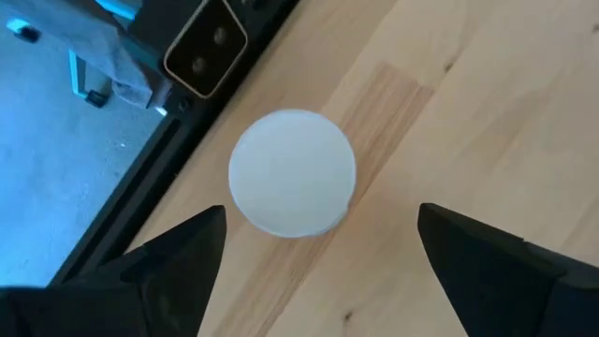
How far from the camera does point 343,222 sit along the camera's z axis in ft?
0.535

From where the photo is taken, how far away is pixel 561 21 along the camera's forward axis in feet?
0.522

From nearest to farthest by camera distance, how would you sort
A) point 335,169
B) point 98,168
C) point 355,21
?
point 335,169 < point 355,21 < point 98,168

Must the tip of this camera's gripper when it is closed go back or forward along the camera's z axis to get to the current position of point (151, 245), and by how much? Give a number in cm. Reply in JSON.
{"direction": "back", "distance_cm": 3.8}

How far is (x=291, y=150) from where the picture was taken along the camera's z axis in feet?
0.345

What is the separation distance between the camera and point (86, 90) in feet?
3.655

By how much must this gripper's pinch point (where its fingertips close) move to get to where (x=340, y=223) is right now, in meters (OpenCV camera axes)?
(0.012, 0.011, 0.054)

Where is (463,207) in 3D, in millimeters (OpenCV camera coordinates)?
(85, 20, 156)

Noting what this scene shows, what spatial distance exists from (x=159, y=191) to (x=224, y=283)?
0.222ft

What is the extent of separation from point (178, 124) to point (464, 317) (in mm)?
170

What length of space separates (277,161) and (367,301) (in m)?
0.098

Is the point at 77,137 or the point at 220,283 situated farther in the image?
the point at 77,137

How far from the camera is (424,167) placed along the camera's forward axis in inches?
6.32

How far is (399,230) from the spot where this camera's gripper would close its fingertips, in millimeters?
66

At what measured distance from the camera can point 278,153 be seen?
10.5cm

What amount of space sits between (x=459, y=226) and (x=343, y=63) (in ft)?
0.388

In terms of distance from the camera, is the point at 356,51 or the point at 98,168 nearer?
the point at 356,51

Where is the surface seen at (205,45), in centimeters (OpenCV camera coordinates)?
(-4.4, -5.8, 14.4)

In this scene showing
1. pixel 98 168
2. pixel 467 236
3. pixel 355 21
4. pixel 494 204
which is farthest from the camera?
pixel 98 168

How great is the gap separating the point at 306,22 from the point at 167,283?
162 mm

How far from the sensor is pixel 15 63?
4.001 ft

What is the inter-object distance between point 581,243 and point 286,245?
14.6cm

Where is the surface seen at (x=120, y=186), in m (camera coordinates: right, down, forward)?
(-0.110, 0.011, 0.186)

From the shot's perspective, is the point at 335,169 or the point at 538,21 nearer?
the point at 335,169

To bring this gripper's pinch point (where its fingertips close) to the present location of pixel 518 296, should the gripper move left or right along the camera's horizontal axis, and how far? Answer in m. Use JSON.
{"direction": "right", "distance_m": 0.038}

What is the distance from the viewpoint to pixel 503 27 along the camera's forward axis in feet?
0.535

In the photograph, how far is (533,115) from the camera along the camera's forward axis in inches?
6.14
